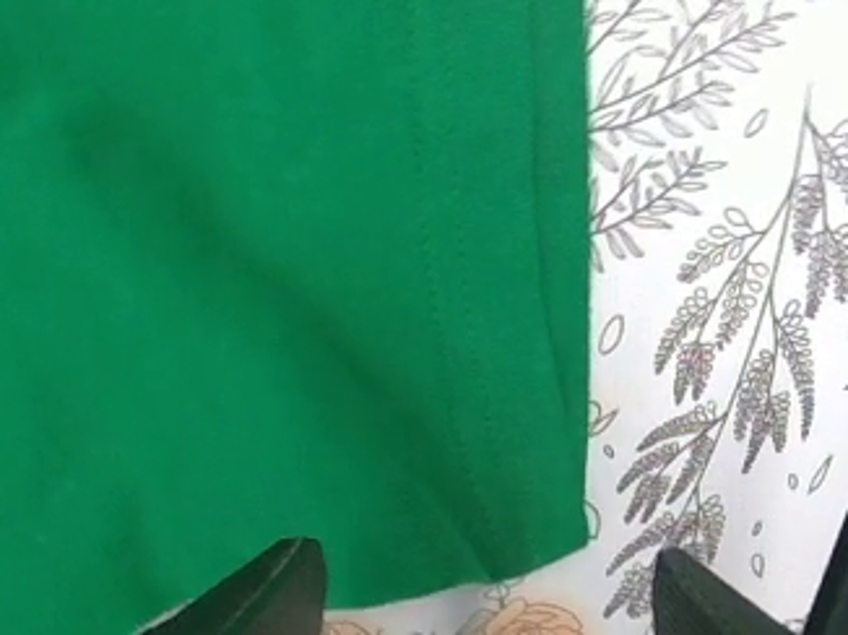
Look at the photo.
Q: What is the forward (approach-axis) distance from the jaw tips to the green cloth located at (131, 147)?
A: 6.5 centimeters
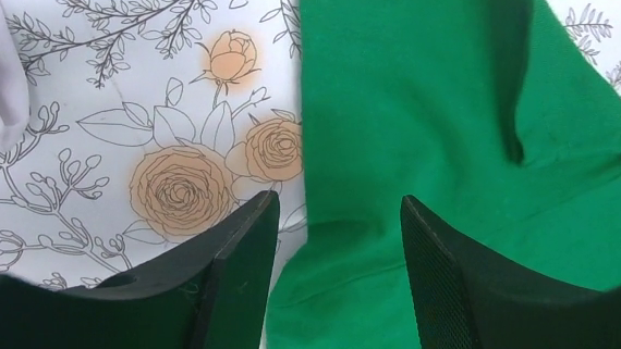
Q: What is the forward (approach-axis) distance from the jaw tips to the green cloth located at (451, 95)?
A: 4.8 centimeters
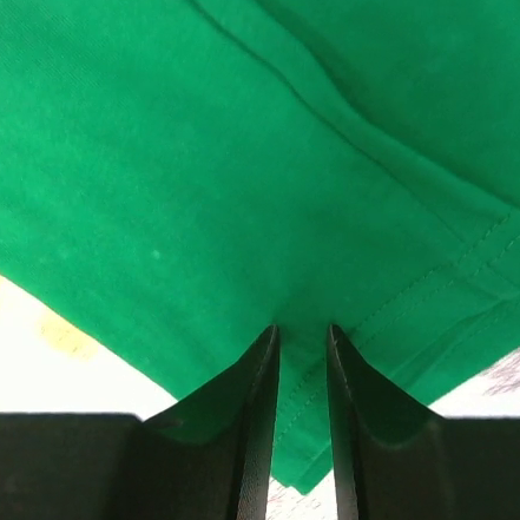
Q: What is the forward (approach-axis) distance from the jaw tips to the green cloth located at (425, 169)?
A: 1.7 centimeters
